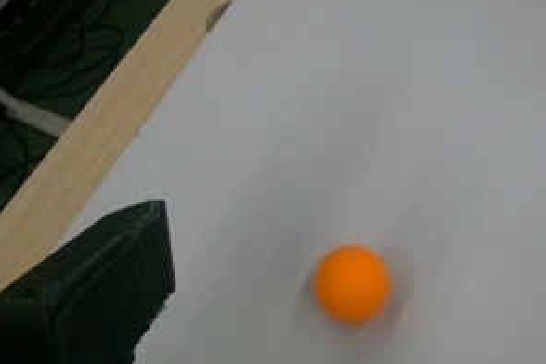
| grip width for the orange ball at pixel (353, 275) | 0.04 meters. |
